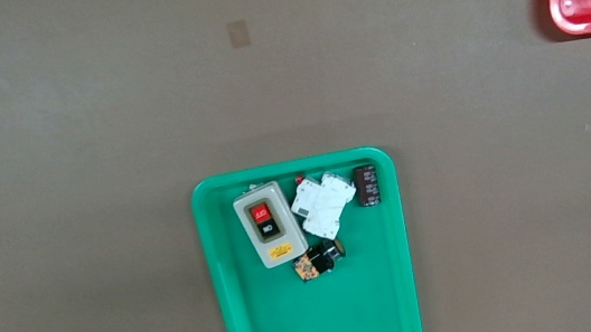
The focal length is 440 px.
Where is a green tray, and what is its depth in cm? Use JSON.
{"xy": [344, 328], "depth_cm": 62.8}
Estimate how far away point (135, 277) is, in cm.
59.8
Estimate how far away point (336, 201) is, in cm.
54.9
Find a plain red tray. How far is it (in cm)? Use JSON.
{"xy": [585, 3], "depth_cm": 53.2}
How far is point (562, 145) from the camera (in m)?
0.575
